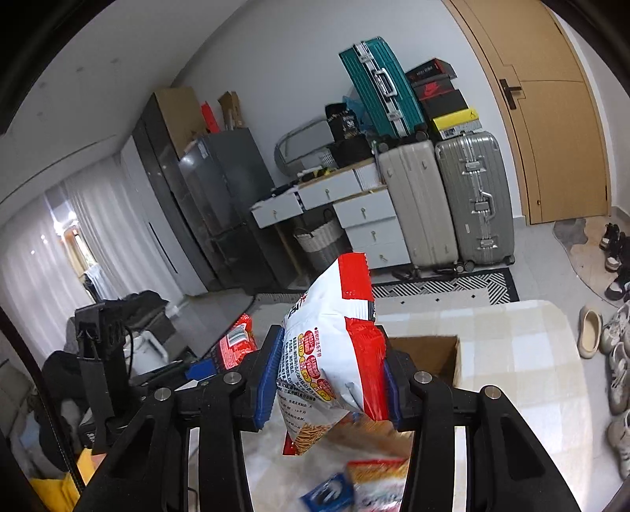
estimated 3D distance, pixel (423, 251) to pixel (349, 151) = 2.5 feet
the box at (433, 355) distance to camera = 1.1 feet
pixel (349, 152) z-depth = 4.4 feet
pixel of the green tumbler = no green tumbler in view
